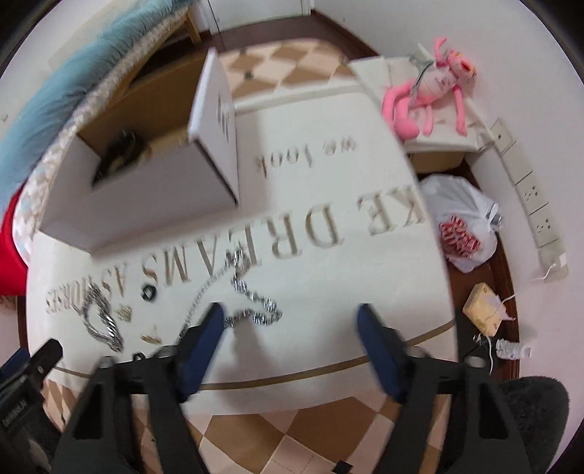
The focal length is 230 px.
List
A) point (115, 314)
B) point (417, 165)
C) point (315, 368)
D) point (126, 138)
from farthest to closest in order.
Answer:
point (417, 165)
point (126, 138)
point (115, 314)
point (315, 368)

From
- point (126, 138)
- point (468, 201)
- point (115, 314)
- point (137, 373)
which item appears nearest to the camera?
point (137, 373)

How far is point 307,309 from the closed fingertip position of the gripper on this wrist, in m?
0.010

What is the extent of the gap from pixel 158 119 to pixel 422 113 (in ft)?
2.177

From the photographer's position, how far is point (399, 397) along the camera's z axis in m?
0.059

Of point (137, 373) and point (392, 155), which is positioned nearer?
point (137, 373)

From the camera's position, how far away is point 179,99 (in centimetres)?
15.9

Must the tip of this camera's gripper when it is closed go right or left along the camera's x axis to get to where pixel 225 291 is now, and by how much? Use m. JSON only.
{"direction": "left", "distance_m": 0.043}

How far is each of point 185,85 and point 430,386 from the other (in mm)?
255

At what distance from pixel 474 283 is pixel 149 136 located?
80.5cm

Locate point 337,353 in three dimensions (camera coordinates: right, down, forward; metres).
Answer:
(0.028, 0.062, 0.121)

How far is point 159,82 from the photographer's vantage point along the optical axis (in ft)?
0.439

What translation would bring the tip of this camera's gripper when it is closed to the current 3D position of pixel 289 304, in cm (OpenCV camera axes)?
(-0.1, -0.3, 0.3)

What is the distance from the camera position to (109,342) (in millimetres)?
136

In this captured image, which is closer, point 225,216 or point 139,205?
point 139,205

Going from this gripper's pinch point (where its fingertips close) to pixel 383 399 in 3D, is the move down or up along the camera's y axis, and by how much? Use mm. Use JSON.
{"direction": "down", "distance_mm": 58}

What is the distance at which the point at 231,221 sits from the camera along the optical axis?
15.3 centimetres

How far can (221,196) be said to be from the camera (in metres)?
0.140

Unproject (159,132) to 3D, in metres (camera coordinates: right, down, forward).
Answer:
(-0.137, -0.122, 0.186)

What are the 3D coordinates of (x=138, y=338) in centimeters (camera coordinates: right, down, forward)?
(-11.7, 7.0, 13.5)

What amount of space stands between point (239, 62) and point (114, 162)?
20.8 centimetres

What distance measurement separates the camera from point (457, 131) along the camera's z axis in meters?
0.427

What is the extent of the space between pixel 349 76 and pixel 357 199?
16.7 centimetres

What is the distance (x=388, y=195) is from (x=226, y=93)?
15.6 cm

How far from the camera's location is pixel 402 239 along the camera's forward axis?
0.445 feet

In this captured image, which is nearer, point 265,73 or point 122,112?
point 122,112

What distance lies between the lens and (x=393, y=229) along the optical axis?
138mm
